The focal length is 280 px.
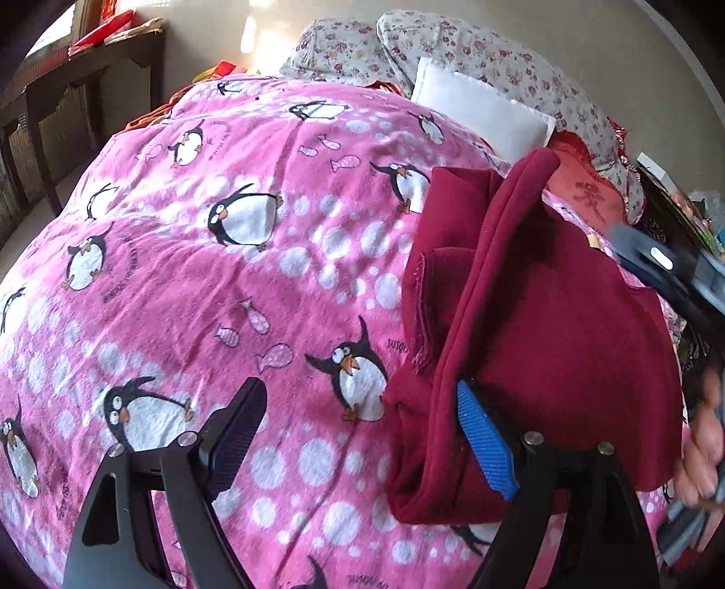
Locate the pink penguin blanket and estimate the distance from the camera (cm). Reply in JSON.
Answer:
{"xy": [227, 272], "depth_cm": 14.4}

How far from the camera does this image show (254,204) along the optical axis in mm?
159

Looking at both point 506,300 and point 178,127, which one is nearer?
point 506,300

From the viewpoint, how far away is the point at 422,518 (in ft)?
0.32

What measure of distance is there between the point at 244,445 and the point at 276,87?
0.37 m

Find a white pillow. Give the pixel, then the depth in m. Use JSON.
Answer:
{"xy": [480, 113], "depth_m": 0.506}

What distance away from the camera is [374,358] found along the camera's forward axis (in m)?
0.15

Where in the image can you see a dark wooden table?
(56, 84)

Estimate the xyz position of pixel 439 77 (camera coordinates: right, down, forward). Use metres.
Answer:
(0.202, -0.580, 0.514)

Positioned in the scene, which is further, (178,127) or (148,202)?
(178,127)

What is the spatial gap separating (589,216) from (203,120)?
844 millimetres

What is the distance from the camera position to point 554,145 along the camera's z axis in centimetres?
56.2

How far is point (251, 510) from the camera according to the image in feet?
0.32

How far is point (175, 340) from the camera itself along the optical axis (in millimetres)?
118

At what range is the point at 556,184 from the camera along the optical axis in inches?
22.60

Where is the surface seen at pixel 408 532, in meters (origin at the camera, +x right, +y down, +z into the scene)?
(0.025, 0.119, 0.107)

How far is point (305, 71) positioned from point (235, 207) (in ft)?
2.50

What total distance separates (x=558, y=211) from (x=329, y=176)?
1.174 ft

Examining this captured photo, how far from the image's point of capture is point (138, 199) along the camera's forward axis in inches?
6.22

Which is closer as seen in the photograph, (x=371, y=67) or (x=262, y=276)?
(x=262, y=276)
